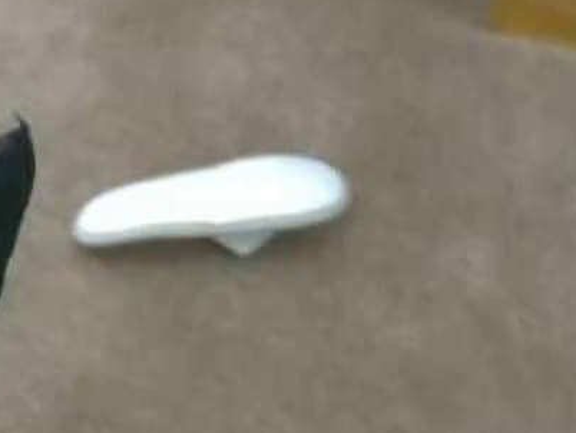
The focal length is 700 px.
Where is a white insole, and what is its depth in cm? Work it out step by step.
Position in the image: (212, 201)
Endpoints: (78, 243), (348, 183)
Span in the image = √((348 − 78)² + (243 − 183)²) = 277 px
Real span ≈ 25.7 cm
Distance from the camera = focal length × real span ÷ span in the image = 700 × 25.7 ÷ 277 = 64.9 cm
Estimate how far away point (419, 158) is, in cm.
74.8
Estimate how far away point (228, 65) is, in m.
0.848
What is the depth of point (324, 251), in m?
0.660
